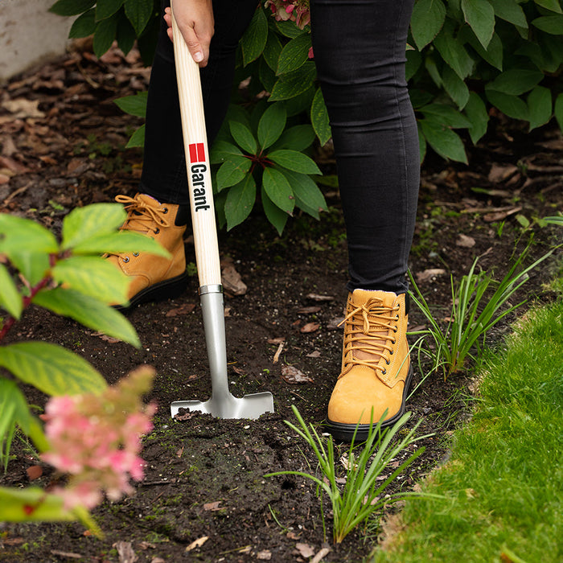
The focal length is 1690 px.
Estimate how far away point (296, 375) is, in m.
3.31
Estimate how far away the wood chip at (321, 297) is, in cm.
357.6
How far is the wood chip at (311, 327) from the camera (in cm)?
348.1
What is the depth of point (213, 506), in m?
2.92
